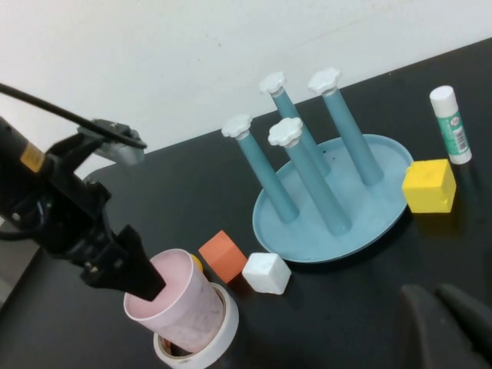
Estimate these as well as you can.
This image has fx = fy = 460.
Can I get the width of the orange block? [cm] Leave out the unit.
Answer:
4.3
